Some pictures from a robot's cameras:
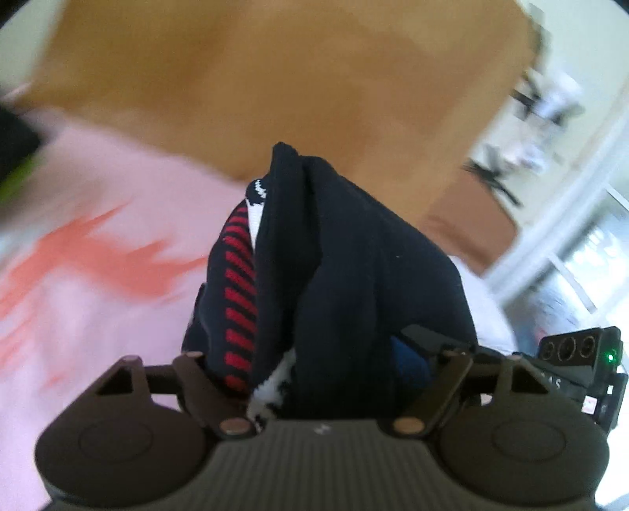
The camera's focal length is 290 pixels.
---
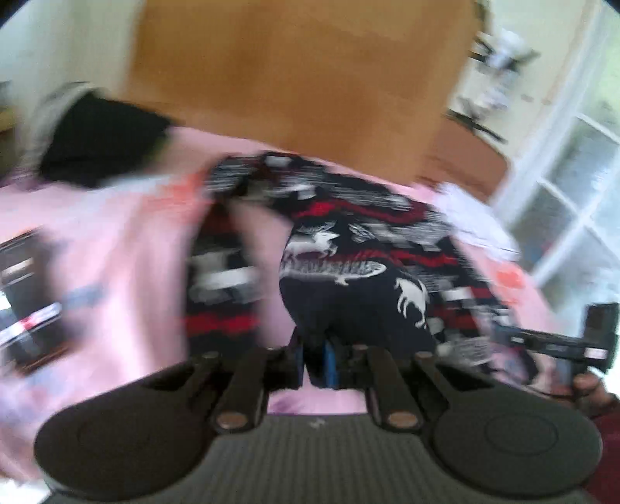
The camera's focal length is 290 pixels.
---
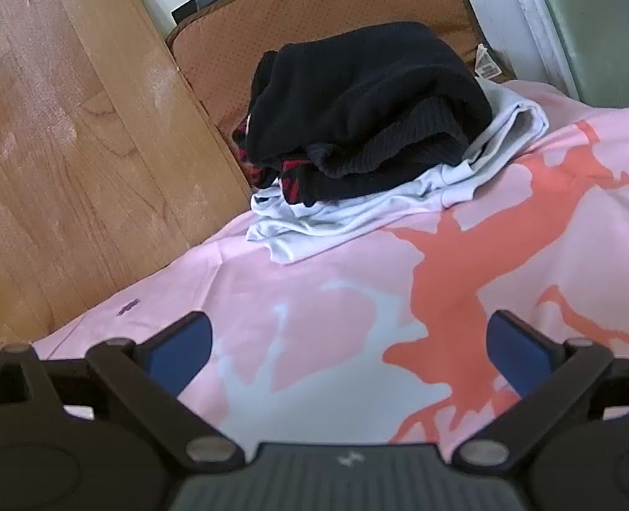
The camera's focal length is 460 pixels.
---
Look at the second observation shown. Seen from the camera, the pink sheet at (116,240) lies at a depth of twenty-five centimetres.
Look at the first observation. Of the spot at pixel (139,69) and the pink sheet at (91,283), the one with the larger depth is the spot at pixel (139,69).
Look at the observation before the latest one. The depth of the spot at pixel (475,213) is sixty-three centimetres.
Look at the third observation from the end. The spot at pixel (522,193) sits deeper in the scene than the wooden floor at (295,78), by twenty-three centimetres.
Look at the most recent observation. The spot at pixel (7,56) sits forty-two centimetres from the camera.
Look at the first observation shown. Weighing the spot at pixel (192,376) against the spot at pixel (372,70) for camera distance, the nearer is the spot at pixel (192,376).
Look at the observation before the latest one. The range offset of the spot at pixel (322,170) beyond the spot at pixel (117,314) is thirty-one centimetres.
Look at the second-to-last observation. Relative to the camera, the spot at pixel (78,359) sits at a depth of sixteen centimetres.
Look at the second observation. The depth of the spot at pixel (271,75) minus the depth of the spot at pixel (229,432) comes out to forty-five centimetres.
